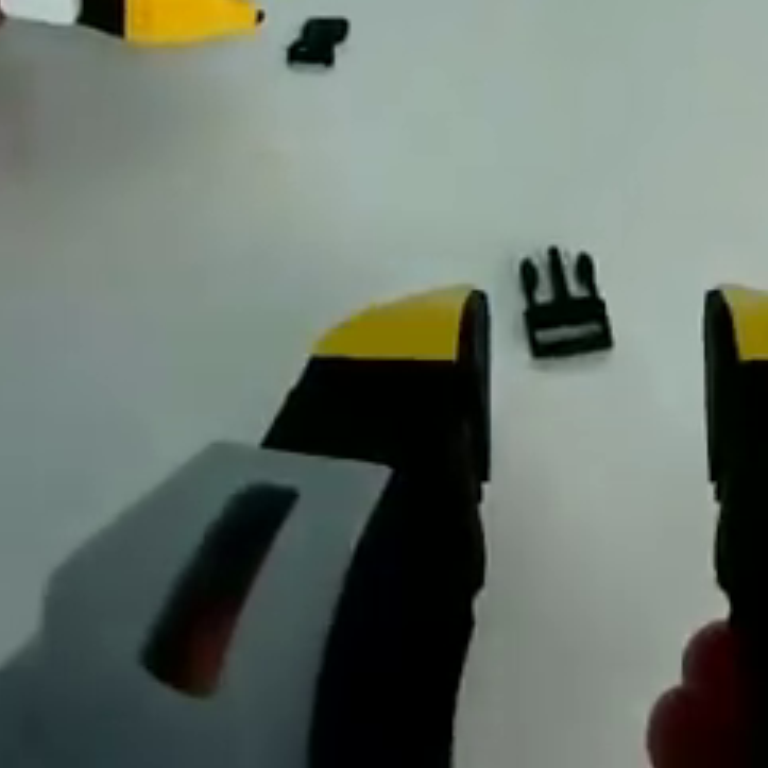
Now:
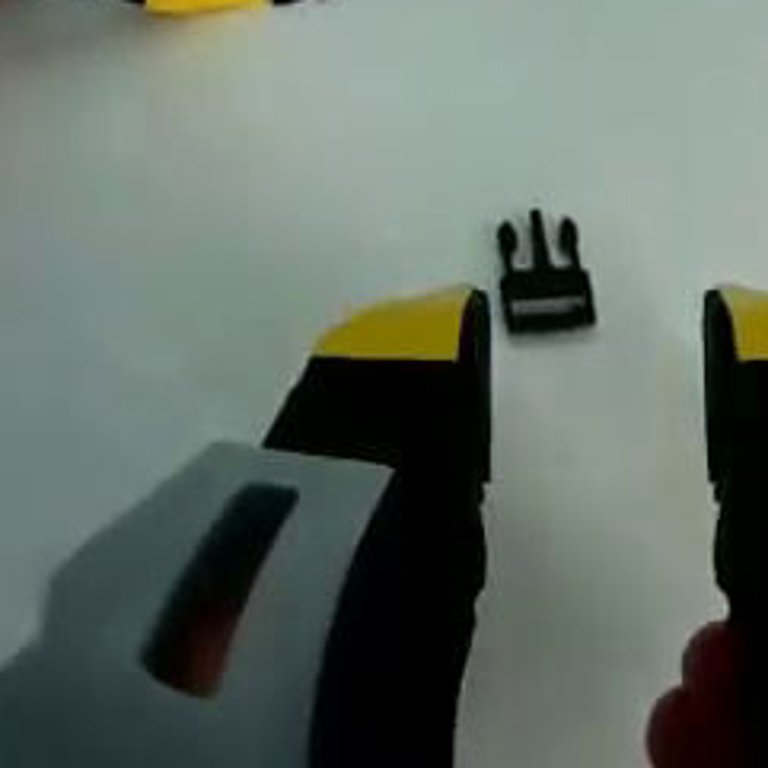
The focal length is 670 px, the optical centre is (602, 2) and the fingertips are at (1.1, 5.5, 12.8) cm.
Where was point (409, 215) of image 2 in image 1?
[419, 245]
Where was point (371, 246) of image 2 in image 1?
[378, 272]
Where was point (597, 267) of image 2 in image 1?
[610, 295]
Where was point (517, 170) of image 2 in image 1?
[531, 207]
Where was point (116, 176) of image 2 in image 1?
[129, 212]
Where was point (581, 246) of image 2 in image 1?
[596, 278]
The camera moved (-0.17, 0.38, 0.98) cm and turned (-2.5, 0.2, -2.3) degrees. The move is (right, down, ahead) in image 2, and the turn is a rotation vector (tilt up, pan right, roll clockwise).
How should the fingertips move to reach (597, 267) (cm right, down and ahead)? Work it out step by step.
Match in image 1: (610, 295)
Lens distortion: too large to triangulate
Depth ≈ 14.8 cm
Right of the camera ≈ -0.1 cm
Down from the camera ≈ 6.2 cm
From the fingertips = (right, down, depth) − fingertips = (-0.1, 6.2, 14.8) − (1.1, 5.5, 12.8) = (-1.2, 0.7, 2.0) cm
Between the fingers? no
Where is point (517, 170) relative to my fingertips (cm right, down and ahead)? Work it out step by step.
Match in image 1: (531, 207)
Lens distortion: small
Without the rotation = (531, 207) rotated by (2.5, -0.2, 2.3) degrees = (522, 173)
Disparity in x = 522 − 517 = 5 px, too small to triangulate
Depth ≈ 17.4 cm
Right of the camera ≈ -2.3 cm
Down from the camera ≈ 4.5 cm
From the fingertips = (right, down, depth) − fingertips = (-2.3, 4.5, 17.4) − (1.1, 5.5, 12.8) = (-3.4, -1.0, 4.6) cm
Between the fingers? no
